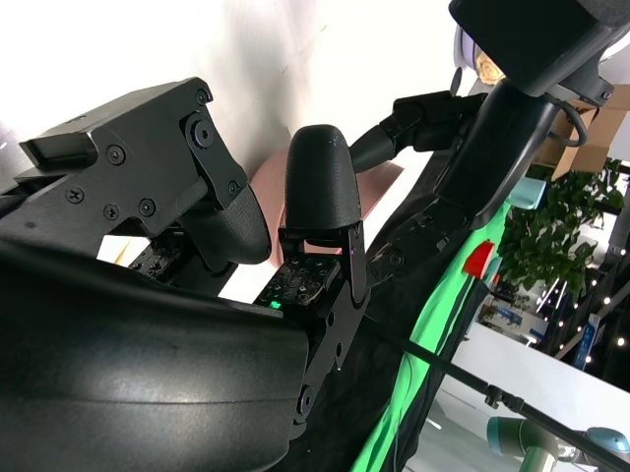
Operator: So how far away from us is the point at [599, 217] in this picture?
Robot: roughly 2864 millimeters
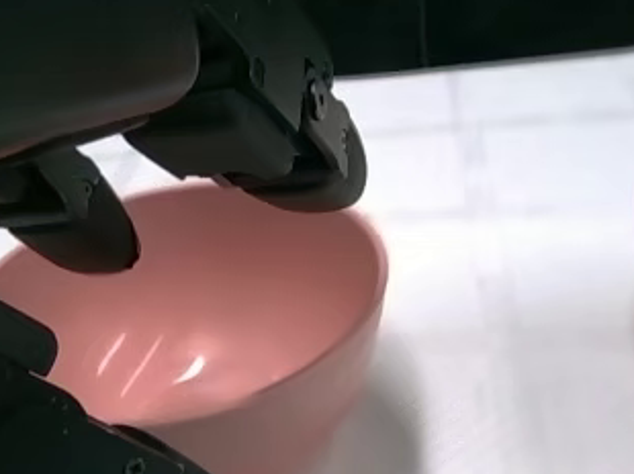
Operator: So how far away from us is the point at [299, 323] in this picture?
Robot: roughly 245 millimeters
